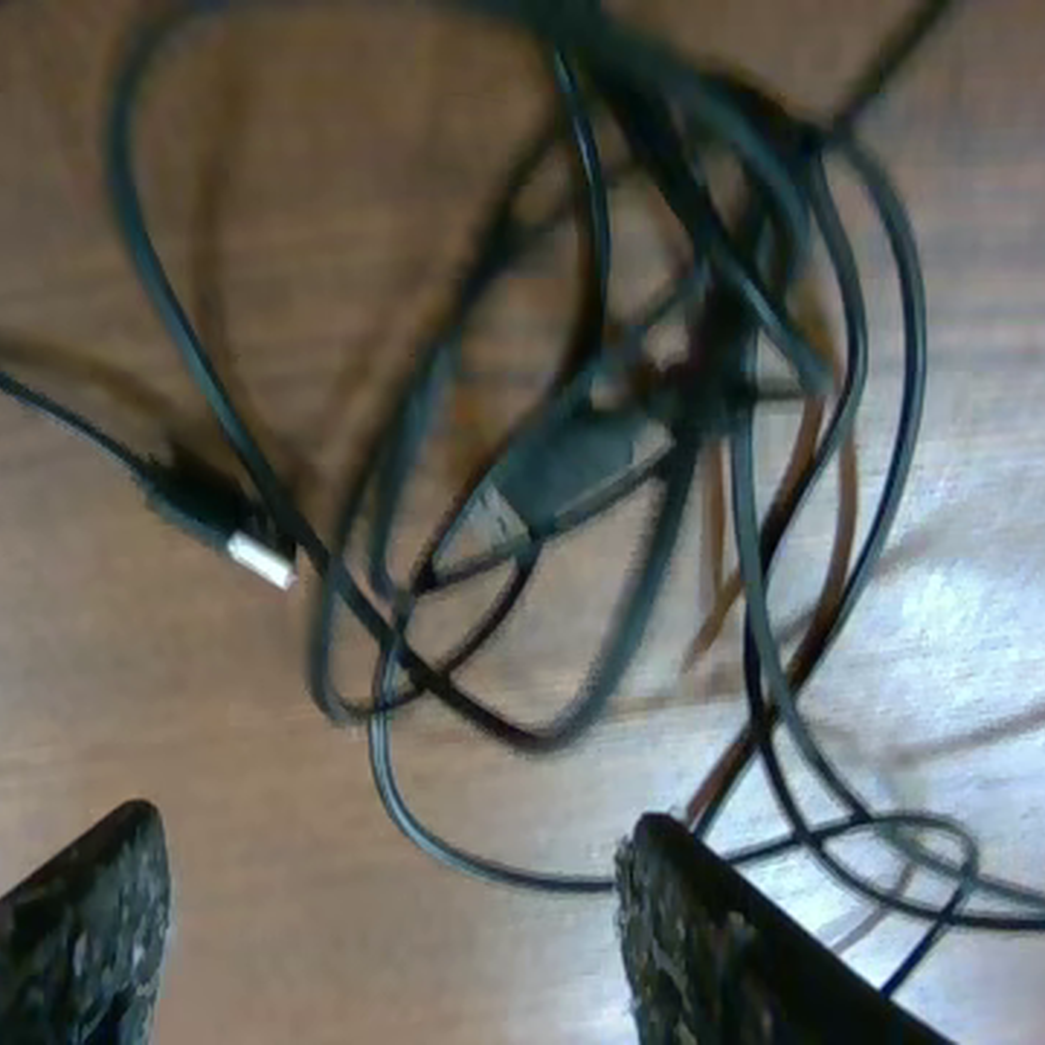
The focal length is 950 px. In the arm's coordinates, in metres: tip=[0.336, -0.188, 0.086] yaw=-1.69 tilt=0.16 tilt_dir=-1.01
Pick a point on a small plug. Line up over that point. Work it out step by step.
Small plug: at (248, 547)
Going straight down, the gripper lands at: (351, 527)
Gap right in the image ≈ -0.019 m
Gap up in the image ≈ 0.001 m
Image right, in the arm's axes = (cos(yaw), sin(yaw)) = (cos(-1.69), sin(-1.69)) = (-0.119, -0.993)
Image up, in the arm's axes = (-sin(yaw), cos(yaw)) = (0.993, -0.119)
Move = gap right × image right + gap up × image up = -0.019 × (-0.119, -0.993) + 0.001 × (0.993, -0.119) = (0.003, 0.019) m
New position = tip + move = (0.336, -0.188) + (0.003, 0.019) = (0.339, -0.169) m
Distance to move = √(0.003² + 0.019²) = 0.019 m
Lined up already (within 0.02 m)? 0.019 < 0.02, so yes
